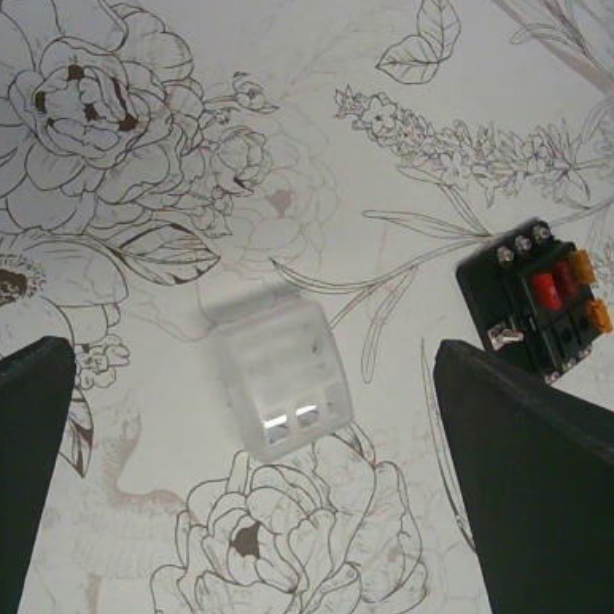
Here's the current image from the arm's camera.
Please report the left/right offset of the fuse box at column 538, row 309 from the gripper. No need to be exact.
Answer:
The left/right displacement of the fuse box at column 538, row 309 relative to the tool tip is 15 cm to the right.
Would the fuse box at column 538, row 309 remain out ahead of the end effector after it moves 20 cm forward? Yes or no?
Answer:
no
